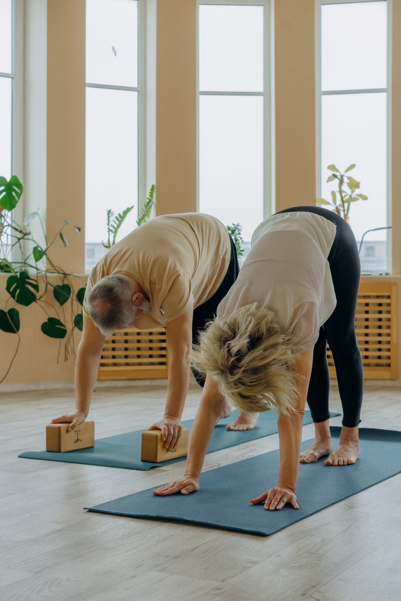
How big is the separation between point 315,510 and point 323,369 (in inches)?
29.2

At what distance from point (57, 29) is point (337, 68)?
2.44 m

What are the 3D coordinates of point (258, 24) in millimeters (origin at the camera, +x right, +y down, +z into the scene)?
(520, -2498, 5602)

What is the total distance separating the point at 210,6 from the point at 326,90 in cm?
128

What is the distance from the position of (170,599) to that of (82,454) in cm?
138

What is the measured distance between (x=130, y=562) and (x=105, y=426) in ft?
6.18

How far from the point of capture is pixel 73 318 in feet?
16.1

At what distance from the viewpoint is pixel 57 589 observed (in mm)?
1279

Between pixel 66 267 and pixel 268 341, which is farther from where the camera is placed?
pixel 66 267

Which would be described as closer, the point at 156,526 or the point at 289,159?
the point at 156,526

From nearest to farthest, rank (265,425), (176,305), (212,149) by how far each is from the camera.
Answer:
(176,305) → (265,425) → (212,149)

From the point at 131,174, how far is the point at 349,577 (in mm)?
4613

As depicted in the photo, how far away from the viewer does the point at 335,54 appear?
5547mm

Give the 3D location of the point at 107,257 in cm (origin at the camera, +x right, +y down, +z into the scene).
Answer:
(-38, -18, 252)

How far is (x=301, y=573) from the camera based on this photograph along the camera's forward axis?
135 centimetres

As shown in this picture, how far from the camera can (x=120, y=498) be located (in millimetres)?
1928

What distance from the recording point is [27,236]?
5090 millimetres

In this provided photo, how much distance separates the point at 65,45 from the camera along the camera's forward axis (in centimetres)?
502

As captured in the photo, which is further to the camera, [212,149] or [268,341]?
[212,149]

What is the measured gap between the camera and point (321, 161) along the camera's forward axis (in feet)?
18.1

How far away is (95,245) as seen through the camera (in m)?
5.32

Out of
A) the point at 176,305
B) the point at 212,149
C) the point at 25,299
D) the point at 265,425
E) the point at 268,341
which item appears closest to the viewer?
the point at 268,341

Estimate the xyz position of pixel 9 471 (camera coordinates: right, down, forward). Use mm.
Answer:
(-711, 636, 2311)
